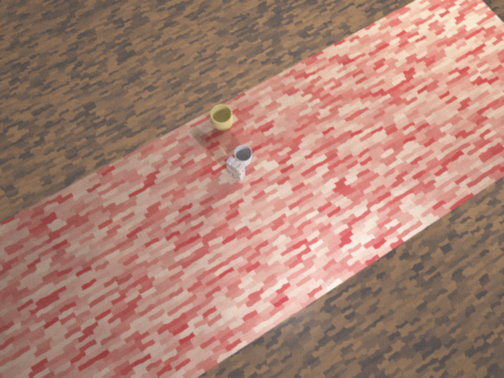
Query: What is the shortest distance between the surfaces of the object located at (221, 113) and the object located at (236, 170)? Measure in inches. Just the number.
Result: 4.5
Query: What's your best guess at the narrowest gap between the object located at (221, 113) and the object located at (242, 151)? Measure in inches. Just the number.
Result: 3.3
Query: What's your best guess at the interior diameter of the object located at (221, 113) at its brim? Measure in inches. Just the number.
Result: 2.2
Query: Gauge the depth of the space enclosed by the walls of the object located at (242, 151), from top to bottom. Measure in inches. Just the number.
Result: 2.1
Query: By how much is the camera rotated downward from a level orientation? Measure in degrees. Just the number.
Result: 74
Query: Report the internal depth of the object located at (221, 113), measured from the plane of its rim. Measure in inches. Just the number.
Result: 1.5
